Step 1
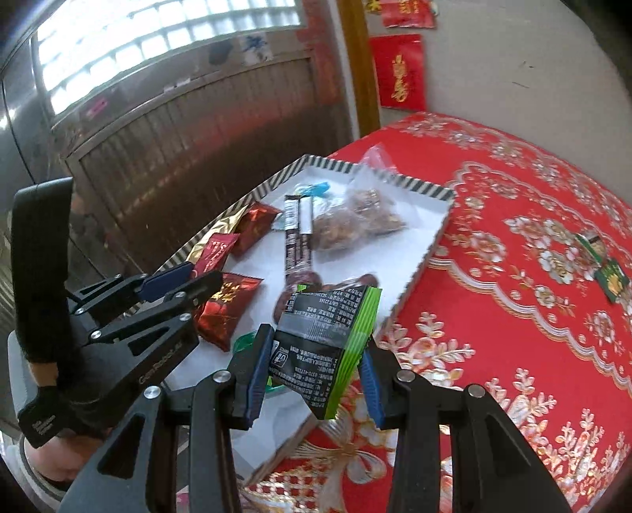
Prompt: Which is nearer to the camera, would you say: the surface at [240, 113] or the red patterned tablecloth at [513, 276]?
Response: The red patterned tablecloth at [513, 276] is nearer the lens.

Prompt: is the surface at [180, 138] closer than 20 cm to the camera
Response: no

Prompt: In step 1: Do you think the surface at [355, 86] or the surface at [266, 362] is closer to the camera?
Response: The surface at [266, 362] is in front.

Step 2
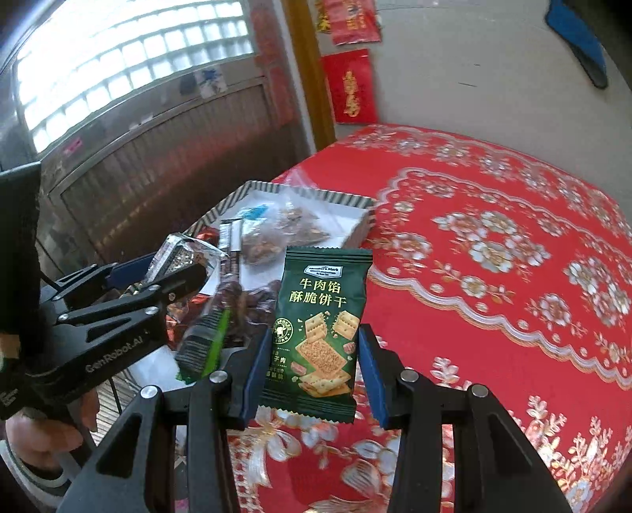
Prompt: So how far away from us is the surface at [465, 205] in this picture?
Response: It's roughly 29.7 cm from the lens.

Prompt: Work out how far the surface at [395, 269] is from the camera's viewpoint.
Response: Roughly 24.6 cm.

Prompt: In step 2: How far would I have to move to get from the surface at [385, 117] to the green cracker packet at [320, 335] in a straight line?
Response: I'd say 74.4 cm.

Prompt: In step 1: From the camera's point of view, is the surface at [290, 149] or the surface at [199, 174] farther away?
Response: Farther: the surface at [290, 149]

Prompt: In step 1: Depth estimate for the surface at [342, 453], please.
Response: Somewhere near 12.9 cm.

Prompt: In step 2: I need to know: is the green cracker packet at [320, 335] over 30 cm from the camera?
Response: no

